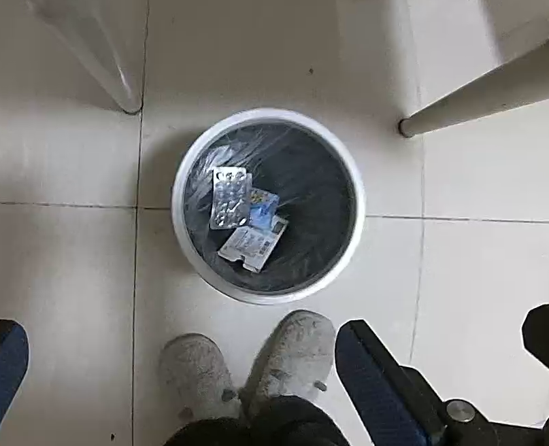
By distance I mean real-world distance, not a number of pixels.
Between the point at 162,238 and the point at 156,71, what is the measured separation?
31.2 centimetres

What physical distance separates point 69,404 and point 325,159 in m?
0.64

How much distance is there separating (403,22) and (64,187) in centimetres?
78.8

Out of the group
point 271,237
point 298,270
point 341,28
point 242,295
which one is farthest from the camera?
point 341,28

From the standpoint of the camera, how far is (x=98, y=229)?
2.250ft

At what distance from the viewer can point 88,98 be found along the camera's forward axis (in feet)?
2.23

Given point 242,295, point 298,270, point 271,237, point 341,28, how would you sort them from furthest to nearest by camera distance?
point 341,28 > point 271,237 > point 298,270 > point 242,295

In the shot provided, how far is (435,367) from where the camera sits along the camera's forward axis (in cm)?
85.2

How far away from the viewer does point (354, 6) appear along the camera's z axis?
31.45 inches

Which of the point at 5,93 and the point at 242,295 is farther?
the point at 5,93

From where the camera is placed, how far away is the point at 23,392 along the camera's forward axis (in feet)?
2.14

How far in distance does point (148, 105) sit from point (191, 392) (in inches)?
20.58

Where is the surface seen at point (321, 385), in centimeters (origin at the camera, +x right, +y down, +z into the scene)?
(9.9, 29.9, 73.5)

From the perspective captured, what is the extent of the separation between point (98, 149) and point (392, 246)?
0.59 m

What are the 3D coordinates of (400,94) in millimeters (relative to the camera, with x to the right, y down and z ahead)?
(274, -260, 819)

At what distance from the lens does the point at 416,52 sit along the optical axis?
830mm

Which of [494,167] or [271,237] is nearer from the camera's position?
[271,237]

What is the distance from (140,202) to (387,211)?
1.556 ft

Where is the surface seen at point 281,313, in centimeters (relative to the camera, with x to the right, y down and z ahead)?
(1.6, 16.7, 76.9)

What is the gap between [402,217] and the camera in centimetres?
82.0

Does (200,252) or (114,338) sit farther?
(114,338)

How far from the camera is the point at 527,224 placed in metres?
0.91

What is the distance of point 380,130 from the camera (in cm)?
80.8
